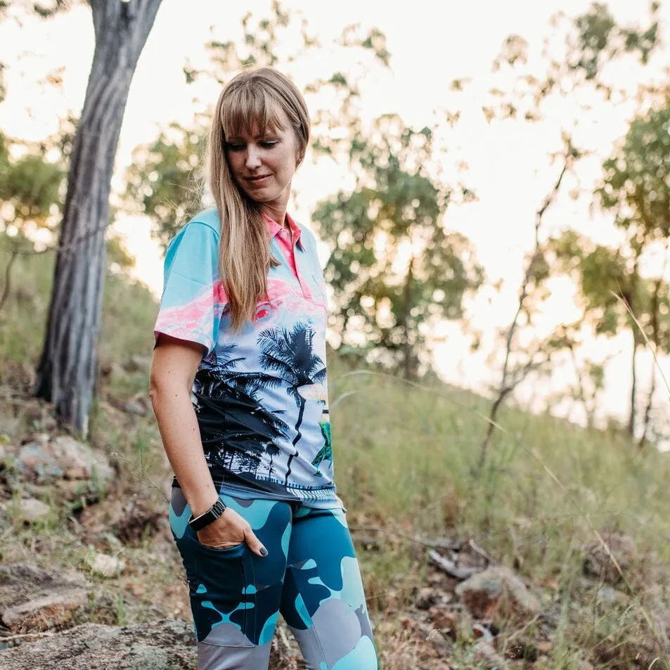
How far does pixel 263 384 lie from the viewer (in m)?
1.74

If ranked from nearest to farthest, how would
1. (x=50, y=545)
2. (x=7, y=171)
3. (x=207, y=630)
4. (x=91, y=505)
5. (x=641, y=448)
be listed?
(x=207, y=630) < (x=50, y=545) < (x=91, y=505) < (x=641, y=448) < (x=7, y=171)

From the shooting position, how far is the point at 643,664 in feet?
10.2

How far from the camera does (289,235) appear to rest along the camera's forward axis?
2002mm

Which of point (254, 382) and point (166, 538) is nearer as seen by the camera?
point (254, 382)

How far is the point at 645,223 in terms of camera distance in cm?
1060

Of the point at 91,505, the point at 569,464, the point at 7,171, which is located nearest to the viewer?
the point at 91,505

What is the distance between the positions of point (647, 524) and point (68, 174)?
4.85m

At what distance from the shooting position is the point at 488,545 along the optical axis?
4202 mm

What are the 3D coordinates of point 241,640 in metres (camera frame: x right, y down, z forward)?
(-0.22, 0.71, 1.71)

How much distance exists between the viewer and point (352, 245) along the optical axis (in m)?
16.0

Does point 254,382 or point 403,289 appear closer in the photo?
point 254,382

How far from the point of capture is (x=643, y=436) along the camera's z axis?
354 inches

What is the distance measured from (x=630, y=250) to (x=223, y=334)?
10.5m

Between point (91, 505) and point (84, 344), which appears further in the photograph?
point (84, 344)

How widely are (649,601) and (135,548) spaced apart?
260 centimetres

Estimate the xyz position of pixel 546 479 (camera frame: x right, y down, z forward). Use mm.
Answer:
(1388, 950, 4818)

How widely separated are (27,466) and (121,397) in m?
1.82

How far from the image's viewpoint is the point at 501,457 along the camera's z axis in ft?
15.0

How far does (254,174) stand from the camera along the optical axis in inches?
74.3

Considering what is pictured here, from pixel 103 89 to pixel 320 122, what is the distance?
2824mm

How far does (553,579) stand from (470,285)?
41.2ft

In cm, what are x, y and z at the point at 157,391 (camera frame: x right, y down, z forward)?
(-40, 13, 164)
